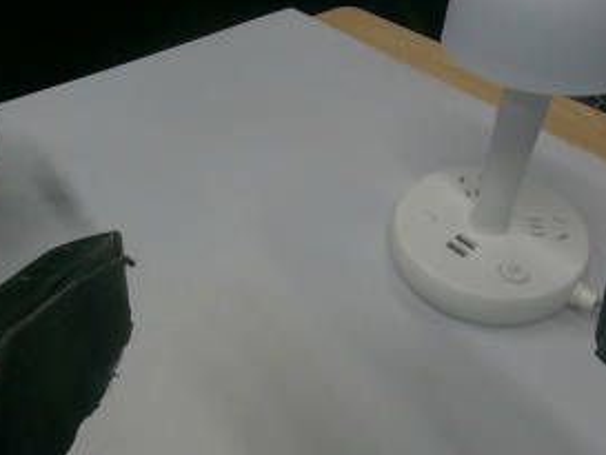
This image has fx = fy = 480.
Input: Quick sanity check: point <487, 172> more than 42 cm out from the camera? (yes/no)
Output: no
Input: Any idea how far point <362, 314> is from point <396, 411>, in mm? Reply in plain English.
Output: In the real scene, point <362, 314> and point <396, 411> are separated by 61 mm, point to point.
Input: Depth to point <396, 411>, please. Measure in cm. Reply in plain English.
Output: Point <396, 411> has a depth from the camera of 24.5 cm.
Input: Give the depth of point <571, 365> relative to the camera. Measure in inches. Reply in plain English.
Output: From where the picture was taken, point <571, 365> is about 10.1 in away.
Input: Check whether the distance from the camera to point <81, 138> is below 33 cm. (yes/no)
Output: no
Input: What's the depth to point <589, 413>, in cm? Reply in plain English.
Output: The camera sees point <589, 413> at a depth of 23.8 cm.
